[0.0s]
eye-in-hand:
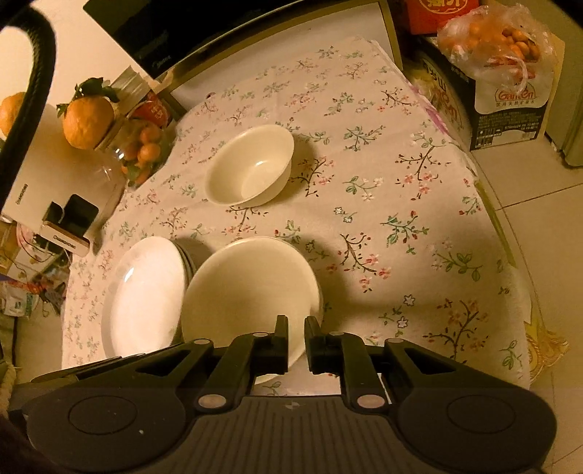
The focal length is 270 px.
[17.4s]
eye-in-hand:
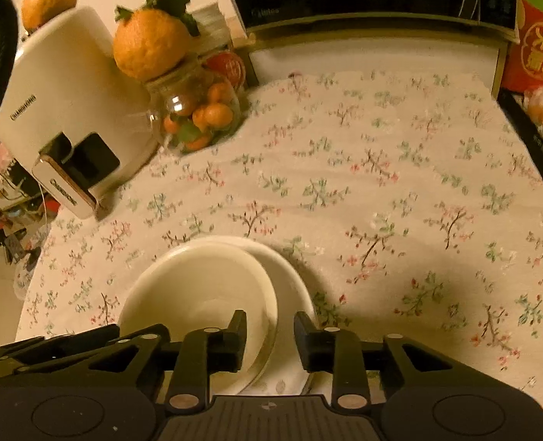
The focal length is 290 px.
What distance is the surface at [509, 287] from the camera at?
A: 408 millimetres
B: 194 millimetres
B
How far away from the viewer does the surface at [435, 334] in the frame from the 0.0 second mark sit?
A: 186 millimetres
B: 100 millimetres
A
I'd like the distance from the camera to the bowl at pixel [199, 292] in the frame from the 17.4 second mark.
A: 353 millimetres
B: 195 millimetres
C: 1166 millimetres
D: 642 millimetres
B
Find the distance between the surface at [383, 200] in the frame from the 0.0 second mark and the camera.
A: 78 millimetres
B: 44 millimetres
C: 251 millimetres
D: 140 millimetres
C
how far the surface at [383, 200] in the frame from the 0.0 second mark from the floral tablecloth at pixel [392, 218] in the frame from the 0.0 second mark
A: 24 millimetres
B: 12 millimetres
A
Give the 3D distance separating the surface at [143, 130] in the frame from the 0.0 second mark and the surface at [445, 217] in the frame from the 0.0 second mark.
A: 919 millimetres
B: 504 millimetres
B
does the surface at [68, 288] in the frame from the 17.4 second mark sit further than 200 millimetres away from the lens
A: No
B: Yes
B
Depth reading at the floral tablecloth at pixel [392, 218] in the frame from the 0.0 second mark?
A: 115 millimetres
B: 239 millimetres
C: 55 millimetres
B
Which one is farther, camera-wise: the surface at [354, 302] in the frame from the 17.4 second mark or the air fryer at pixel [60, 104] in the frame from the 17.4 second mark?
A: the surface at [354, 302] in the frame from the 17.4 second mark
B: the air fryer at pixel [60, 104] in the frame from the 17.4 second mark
B
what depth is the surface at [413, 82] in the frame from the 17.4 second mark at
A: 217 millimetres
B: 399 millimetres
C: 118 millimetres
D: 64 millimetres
B
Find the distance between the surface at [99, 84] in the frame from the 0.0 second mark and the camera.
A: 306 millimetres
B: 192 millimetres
A
